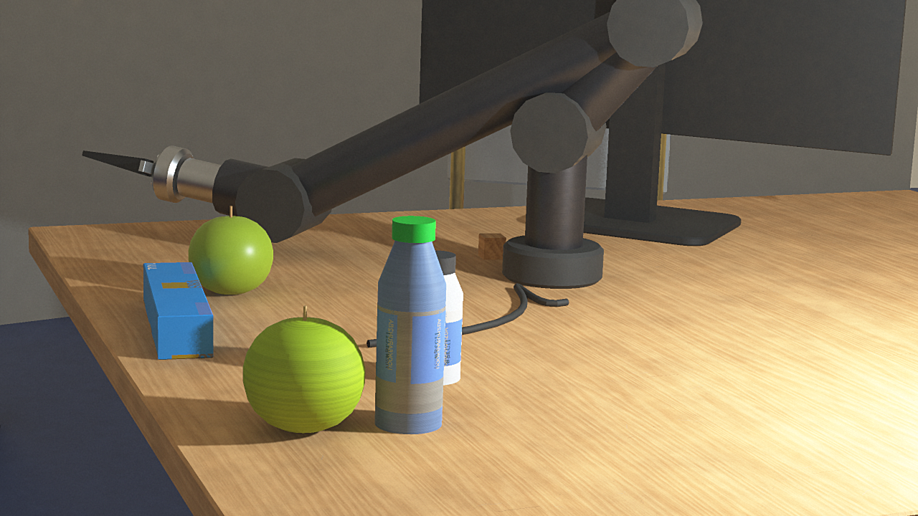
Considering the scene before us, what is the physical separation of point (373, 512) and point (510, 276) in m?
0.62

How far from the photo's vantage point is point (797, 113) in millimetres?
1753

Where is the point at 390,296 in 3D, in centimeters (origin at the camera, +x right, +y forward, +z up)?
(-4.7, 108.3, -2.6)

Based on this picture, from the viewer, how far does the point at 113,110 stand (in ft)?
14.62

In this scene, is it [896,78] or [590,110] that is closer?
[590,110]

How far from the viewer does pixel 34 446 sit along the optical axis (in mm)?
3442

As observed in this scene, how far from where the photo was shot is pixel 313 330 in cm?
107.4

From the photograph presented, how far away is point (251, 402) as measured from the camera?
1080 millimetres

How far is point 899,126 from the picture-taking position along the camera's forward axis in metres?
6.36

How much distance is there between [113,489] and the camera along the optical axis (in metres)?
3.21

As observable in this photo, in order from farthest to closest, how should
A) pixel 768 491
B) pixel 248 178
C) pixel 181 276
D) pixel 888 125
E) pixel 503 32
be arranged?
pixel 503 32, pixel 888 125, pixel 248 178, pixel 181 276, pixel 768 491

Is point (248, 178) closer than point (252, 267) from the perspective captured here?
No

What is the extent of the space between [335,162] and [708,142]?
4332 millimetres

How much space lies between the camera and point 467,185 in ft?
17.08

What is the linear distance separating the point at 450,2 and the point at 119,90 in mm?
2713

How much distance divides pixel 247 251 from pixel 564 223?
314 mm

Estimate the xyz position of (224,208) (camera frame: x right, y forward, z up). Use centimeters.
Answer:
(-24.3, 164.4, 5.1)

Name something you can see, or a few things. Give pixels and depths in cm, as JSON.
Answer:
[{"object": "cube", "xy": [491, 246], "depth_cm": 165.0}, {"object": "monitor", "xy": [703, 92], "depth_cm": 179.6}]
